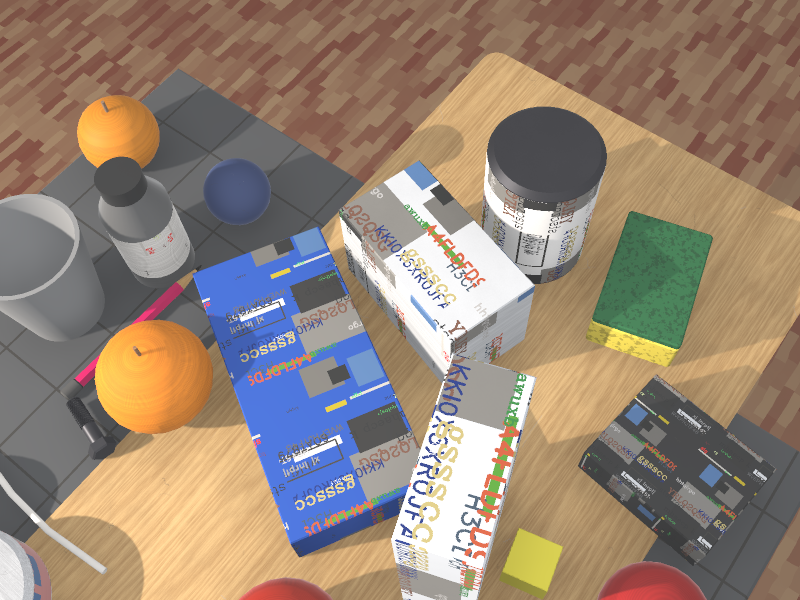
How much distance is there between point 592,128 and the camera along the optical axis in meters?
0.550

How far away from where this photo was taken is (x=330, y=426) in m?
0.540

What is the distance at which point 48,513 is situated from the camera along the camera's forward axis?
0.562 metres

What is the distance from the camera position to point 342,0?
1840mm

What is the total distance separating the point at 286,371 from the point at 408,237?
115 millimetres

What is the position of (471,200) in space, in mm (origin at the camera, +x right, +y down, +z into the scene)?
(54, -75, 660)

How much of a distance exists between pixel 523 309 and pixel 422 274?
0.227 feet

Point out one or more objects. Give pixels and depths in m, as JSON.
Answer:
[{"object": "box", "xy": [676, 469], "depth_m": 0.528}]

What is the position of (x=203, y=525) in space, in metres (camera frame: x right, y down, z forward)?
(-0.123, 0.142, 0.553)

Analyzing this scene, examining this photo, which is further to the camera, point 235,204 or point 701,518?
point 235,204

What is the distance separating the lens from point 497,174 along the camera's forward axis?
21.25 inches

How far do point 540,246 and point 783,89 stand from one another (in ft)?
4.380

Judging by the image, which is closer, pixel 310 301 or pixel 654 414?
pixel 654 414

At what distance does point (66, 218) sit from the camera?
578 mm

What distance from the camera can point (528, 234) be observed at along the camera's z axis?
56.5 cm

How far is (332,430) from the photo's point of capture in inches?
21.21

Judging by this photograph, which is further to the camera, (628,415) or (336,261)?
(336,261)

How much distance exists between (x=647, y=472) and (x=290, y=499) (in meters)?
0.214
